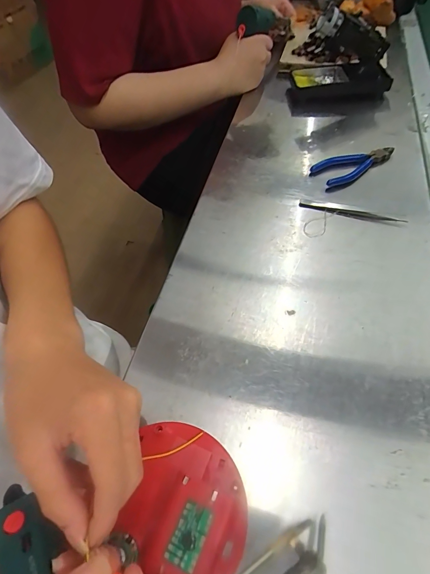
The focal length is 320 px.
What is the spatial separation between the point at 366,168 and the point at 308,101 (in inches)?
8.19

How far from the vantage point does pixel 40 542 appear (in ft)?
0.646

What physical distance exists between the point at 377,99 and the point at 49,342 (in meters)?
0.618

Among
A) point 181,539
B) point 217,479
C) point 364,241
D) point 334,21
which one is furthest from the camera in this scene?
point 334,21

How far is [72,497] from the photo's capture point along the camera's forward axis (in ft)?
0.620

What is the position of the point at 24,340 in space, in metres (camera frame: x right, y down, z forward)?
(-0.135, 0.038, 0.230)

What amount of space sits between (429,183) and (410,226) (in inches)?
3.84

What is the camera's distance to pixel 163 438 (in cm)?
27.2

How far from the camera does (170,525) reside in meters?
0.225

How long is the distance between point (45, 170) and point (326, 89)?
0.479m

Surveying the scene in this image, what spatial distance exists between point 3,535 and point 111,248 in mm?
1296

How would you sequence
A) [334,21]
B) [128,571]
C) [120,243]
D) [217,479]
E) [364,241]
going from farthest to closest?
[120,243] → [334,21] → [364,241] → [217,479] → [128,571]

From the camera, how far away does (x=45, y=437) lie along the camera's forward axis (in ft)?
0.629

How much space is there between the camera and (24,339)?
230 millimetres

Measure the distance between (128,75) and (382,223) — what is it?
0.496m

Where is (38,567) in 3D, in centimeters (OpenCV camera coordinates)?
(-10.2, 16.2, 18.7)

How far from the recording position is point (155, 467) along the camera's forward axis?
0.832ft

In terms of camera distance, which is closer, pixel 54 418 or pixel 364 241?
pixel 54 418

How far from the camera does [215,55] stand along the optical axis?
583 millimetres

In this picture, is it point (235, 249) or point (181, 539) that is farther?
point (235, 249)

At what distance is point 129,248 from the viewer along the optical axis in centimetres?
138.7

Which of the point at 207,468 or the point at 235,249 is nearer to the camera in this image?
the point at 207,468

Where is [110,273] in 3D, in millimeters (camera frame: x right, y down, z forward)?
(-459, -60, 1419)
